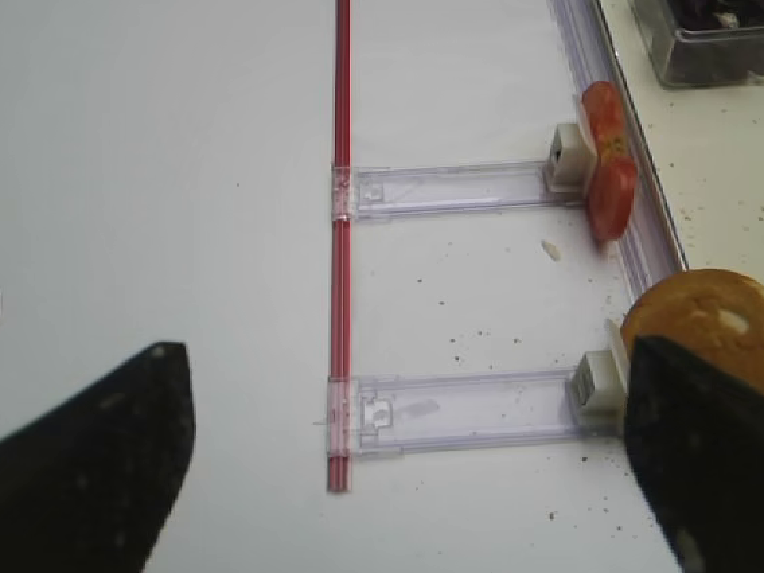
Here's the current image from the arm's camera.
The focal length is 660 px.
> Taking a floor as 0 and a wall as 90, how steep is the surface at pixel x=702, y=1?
14 deg
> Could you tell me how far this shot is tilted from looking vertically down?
29 deg
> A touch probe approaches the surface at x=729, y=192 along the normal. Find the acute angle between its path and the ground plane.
90 deg
